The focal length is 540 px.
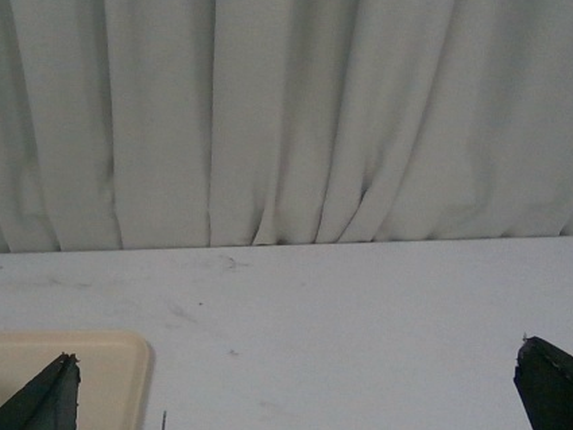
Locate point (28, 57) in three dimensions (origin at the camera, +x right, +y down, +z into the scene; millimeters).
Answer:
(-228, -141, 460)

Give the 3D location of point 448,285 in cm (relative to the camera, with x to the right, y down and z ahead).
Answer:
(17.4, 7.6, 59.8)

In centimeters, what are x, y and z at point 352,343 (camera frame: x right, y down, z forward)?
(6.1, 12.0, 50.5)

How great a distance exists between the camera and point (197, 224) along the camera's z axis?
23.95 inches

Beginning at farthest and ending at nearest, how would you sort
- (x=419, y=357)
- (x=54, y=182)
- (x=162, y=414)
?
(x=54, y=182) > (x=419, y=357) > (x=162, y=414)

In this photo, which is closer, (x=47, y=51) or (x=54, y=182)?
(x=47, y=51)

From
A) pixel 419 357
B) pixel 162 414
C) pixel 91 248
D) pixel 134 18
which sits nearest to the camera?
pixel 162 414

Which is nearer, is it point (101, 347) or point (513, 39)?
point (101, 347)

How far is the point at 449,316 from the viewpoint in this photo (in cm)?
55.1

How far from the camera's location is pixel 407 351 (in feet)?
1.642

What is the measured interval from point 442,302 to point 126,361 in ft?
1.061

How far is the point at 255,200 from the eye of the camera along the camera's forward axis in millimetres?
593

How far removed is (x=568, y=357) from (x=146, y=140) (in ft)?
1.591

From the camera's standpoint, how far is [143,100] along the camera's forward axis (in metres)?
0.505

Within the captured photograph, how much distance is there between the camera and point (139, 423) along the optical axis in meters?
0.403

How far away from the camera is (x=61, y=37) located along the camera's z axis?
45.8cm

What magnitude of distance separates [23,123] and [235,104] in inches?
8.32

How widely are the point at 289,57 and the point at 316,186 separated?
0.509 ft

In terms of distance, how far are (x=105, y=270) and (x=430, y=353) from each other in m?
0.350

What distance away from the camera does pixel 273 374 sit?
46.2cm

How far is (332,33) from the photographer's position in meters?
0.518

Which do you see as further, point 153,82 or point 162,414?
point 153,82

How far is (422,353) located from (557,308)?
6.79 inches
